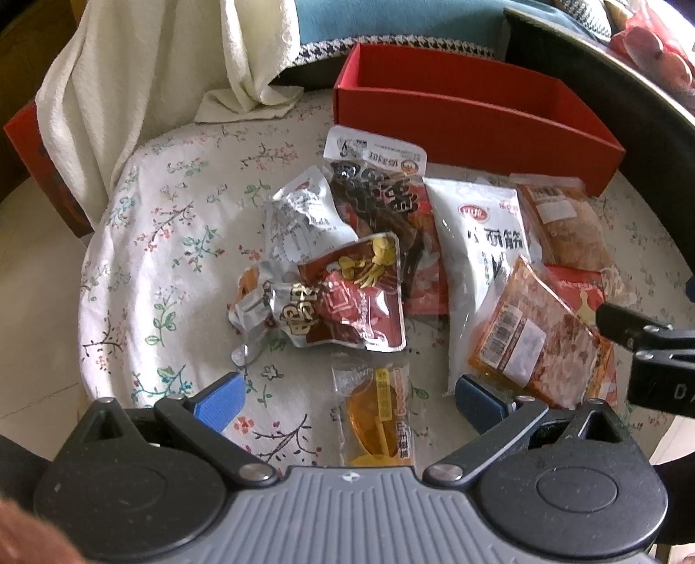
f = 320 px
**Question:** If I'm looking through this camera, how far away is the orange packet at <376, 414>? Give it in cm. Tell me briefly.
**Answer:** It's roughly 16.4 cm from the lens.

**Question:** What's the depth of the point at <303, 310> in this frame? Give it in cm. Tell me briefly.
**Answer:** The depth is 17.3 cm.

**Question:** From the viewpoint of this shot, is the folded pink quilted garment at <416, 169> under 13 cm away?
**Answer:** This photo doesn't show any folded pink quilted garment.

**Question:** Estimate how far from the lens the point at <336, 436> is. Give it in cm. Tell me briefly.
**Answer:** 16.5 cm.

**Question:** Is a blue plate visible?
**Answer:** no

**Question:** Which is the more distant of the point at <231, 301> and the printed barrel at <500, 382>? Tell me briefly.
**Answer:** I can't find the printed barrel in this picture.

